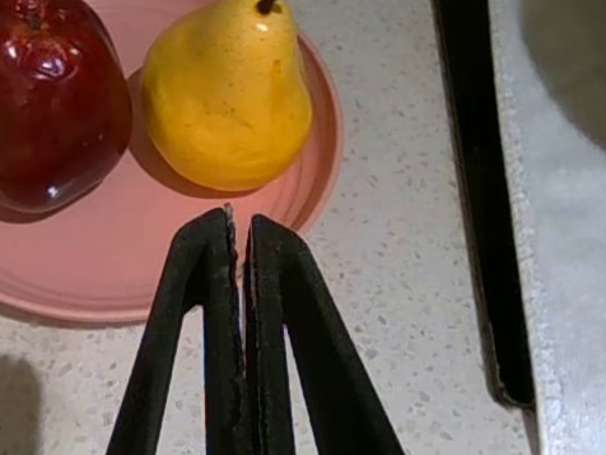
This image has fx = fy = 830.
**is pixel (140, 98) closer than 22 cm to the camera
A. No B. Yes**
A.

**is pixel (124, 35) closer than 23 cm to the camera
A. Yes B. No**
B.

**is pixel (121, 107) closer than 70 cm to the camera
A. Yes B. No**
A.

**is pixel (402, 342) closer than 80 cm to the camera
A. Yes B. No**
A.

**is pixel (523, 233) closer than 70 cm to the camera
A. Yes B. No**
A.

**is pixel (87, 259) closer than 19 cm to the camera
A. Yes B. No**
B.

